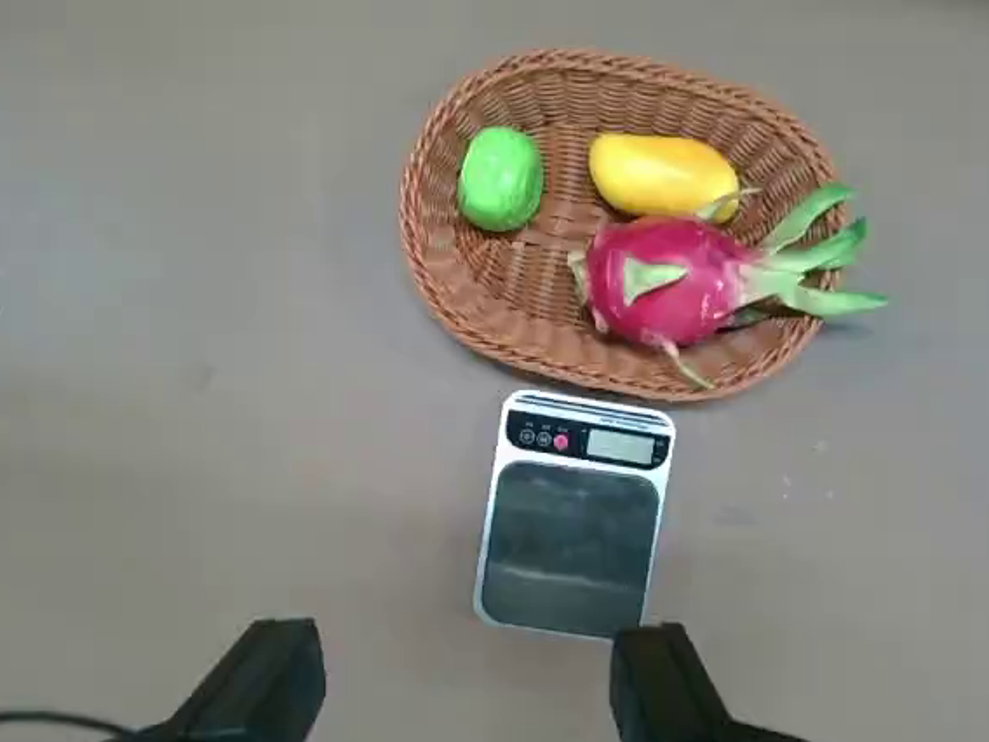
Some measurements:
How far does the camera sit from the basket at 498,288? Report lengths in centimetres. About 57.8 centimetres.
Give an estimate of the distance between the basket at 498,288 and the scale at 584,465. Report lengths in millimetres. About 169 millimetres.
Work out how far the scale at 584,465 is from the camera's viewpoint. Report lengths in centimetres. About 57.4 centimetres.
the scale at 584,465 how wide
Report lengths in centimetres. About 14.5 centimetres.
